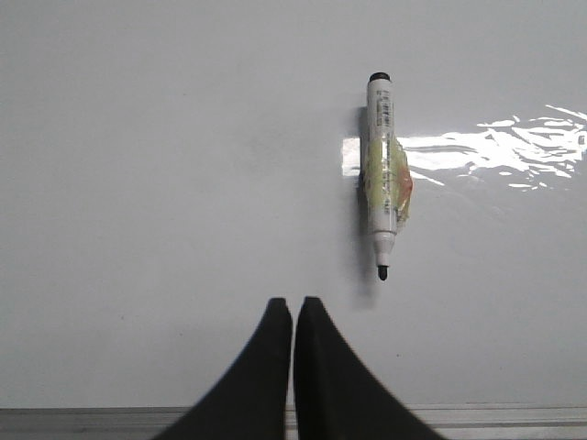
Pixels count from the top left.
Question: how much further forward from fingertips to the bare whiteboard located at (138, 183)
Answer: 186 millimeters.

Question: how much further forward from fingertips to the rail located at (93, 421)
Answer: 95 millimeters.

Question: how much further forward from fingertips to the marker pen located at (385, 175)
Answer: 150 millimeters.

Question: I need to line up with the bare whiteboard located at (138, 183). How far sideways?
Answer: Left by 99 millimeters.

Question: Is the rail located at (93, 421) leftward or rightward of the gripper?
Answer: Left.

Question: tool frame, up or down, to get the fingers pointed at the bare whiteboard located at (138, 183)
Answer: Down.

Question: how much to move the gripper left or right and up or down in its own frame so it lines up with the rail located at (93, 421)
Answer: Left by 108 millimeters, then down by 127 millimeters.

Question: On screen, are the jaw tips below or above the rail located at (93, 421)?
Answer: Above.

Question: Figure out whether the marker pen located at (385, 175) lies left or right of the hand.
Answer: Right.

